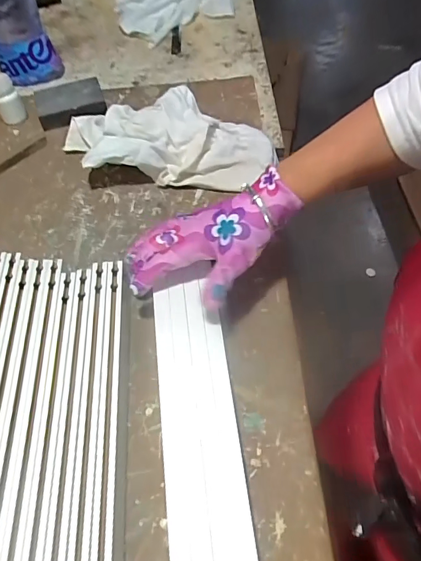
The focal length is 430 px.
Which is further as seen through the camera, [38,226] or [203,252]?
[38,226]

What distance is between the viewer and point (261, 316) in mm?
459

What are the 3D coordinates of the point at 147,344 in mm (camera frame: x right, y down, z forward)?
(-65, 67, 449)

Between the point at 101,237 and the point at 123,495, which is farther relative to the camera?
the point at 101,237

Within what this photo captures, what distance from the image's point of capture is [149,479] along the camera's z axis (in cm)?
37.7

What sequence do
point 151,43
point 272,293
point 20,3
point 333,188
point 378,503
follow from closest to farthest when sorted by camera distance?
point 378,503, point 333,188, point 272,293, point 20,3, point 151,43

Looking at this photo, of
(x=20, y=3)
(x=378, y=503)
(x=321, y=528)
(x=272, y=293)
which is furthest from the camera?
(x=20, y=3)

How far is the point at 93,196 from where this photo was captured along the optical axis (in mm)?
579

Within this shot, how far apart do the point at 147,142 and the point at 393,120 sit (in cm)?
30.6

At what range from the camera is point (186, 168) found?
568 millimetres

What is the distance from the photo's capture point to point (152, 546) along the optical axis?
34.8 cm

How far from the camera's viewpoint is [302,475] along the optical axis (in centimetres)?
36.9

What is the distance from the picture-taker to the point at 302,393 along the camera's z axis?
409 mm

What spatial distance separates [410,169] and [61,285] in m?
0.36

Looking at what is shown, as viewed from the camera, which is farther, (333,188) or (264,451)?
(333,188)

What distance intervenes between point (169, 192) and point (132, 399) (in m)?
0.28

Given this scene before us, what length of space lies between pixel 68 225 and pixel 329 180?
1.065 ft

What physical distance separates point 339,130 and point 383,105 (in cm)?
4.2

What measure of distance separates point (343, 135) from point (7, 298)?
367mm

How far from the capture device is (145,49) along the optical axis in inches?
33.01

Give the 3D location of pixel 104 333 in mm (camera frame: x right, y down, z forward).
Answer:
(-106, 53, 433)

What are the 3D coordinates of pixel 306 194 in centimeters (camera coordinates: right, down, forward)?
(9.4, -8.4, 42.5)

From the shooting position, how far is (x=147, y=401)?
41.5 centimetres
